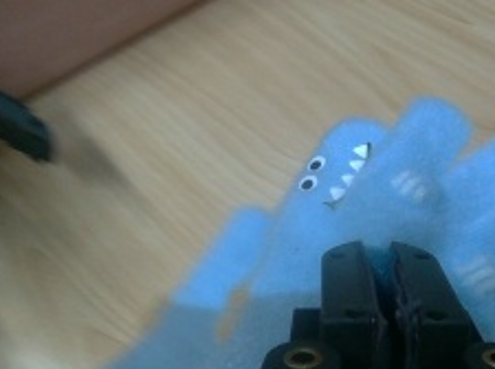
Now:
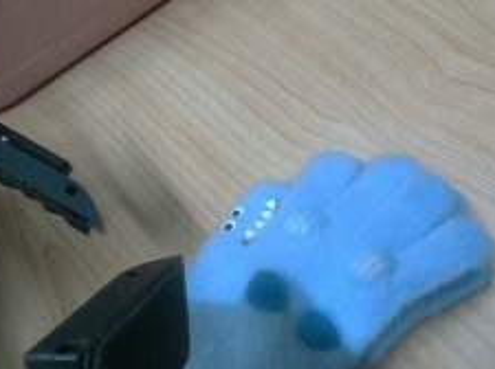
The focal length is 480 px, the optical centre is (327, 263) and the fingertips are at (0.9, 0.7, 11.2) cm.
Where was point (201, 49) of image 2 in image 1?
[172, 84]
